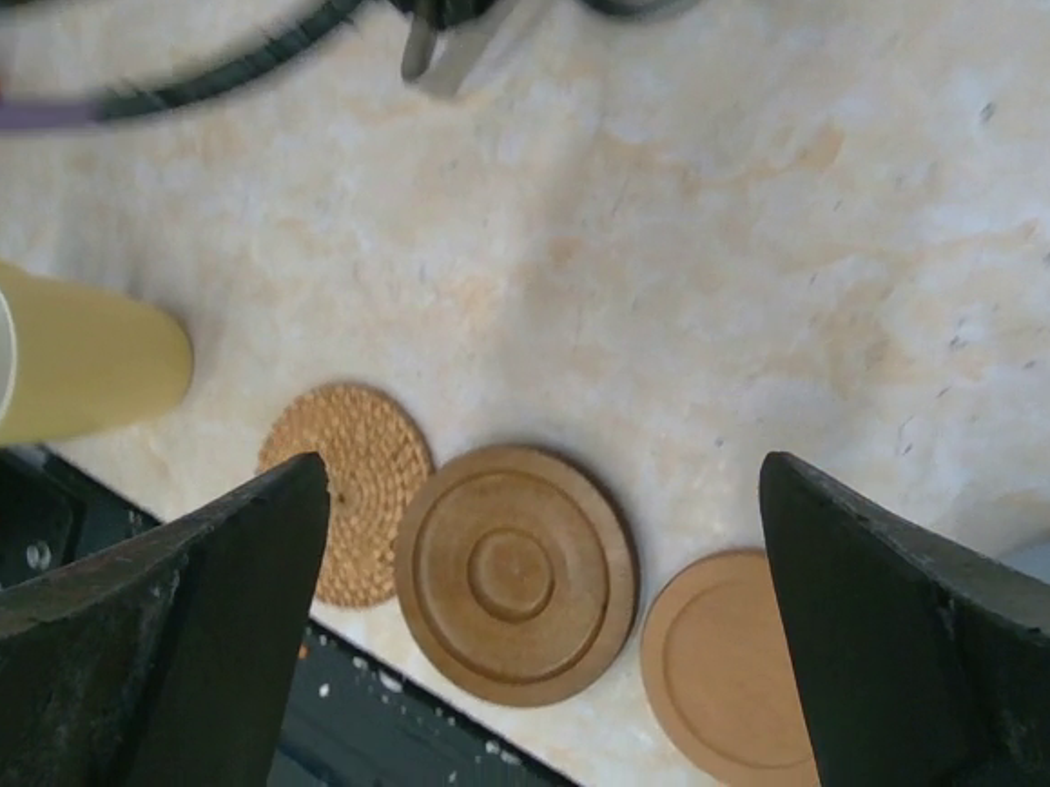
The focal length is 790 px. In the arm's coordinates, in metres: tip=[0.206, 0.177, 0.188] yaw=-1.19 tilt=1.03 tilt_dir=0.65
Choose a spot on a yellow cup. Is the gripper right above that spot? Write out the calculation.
Yellow cup: pixel (42, 361)
Where the gripper would land: (733, 453)
Offset right in the image ≈ -0.282 m
Offset up in the image ≈ 0.039 m
Image right, in the arm's axes = (cos(yaw), sin(yaw)) = (cos(-1.19), sin(-1.19)) = (0.372, -0.928)
Image up, in the arm's axes = (-sin(yaw), cos(yaw)) = (0.928, 0.372)
Move = offset right × image right + offset up × image up = -0.282 × (0.372, -0.928) + 0.039 × (0.928, 0.372) = (-0.069, 0.276) m
Target = tip + move = (0.206, 0.177) + (-0.069, 0.276) = (0.137, 0.453) m
Distance to move = √((-0.069)² + 0.276²) = 0.284 m
Lined up (within 0.02 m)? 0.284 ≥ 0.02, so no
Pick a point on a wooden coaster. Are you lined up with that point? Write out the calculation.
Wooden coaster: pixel (517, 570)
Where the gripper would land: (733, 453)
Offset right in the image ≈ -0.092 m
Offset up in the image ≈ -0.050 m
Image right, in the arm's axes = (cos(yaw), sin(yaw)) = (cos(-1.19), sin(-1.19)) = (0.372, -0.928)
Image up, in the arm's axes = (-sin(yaw), cos(yaw)) = (0.928, 0.372)
Move = offset right × image right + offset up × image up = -0.092 × (0.372, -0.928) + (-0.050) × (0.928, 0.372) = (-0.081, 0.067) m
Target = tip + move = (0.206, 0.177) + (-0.081, 0.067) = (0.125, 0.244) m
Distance to move = √((-0.081)² + 0.067²) = 0.105 m
Lined up (within 0.02 m)? 0.105 ≥ 0.02, so no
